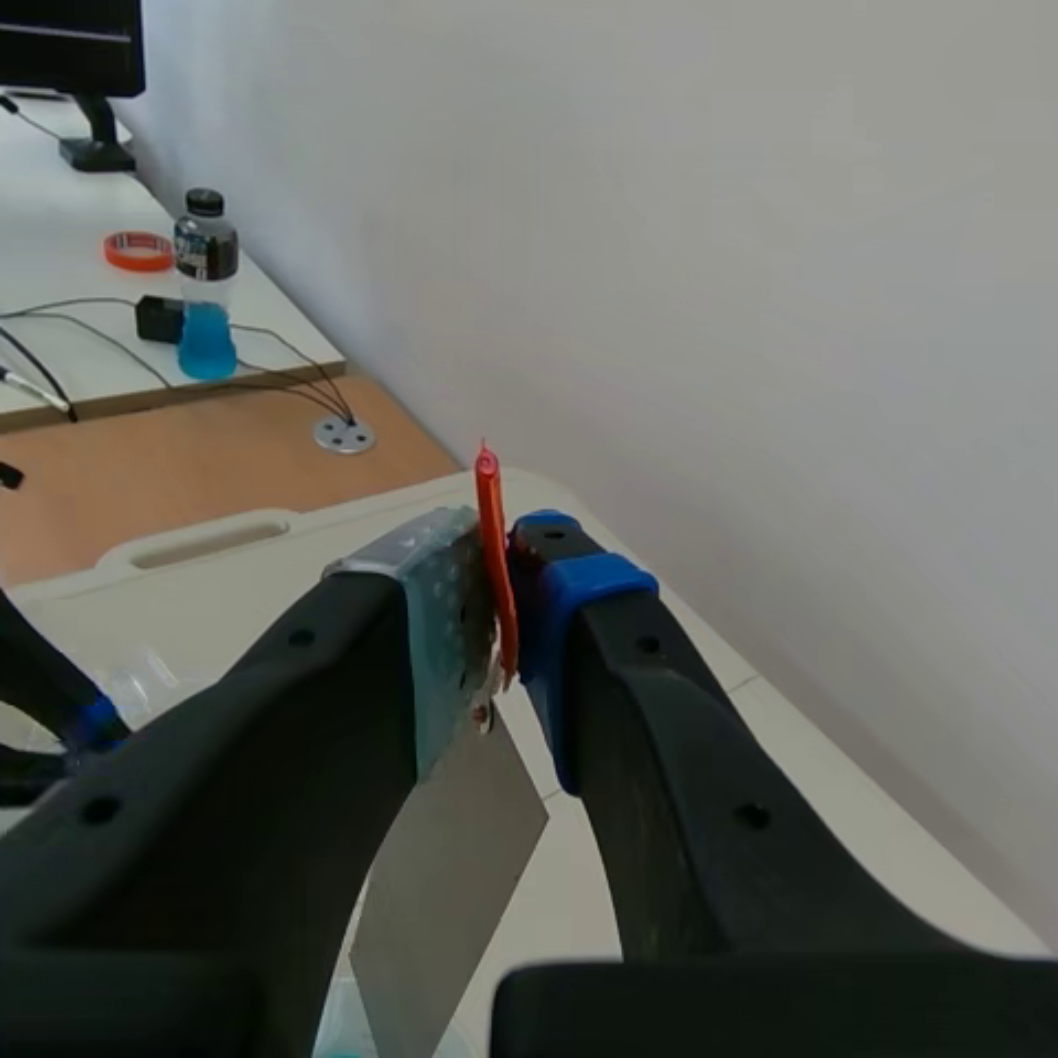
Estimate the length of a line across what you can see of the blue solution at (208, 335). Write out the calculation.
Real size ~ 9.4 cm
Endpoints: (208, 303), (208, 380)
Size in pixels = 380 - 303 = 77 px
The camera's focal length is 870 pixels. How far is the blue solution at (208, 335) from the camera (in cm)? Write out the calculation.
Depth = focal length * real size / size in pixels = 870 * 9.4 / 77 = 106.2 cm
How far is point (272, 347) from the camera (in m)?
1.15
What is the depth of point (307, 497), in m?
0.96
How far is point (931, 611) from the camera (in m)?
0.65
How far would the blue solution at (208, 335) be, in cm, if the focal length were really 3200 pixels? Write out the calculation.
Depth = focal length * real size / size in pixels = 3200 * 9.4 / 77 = 390.6 cm
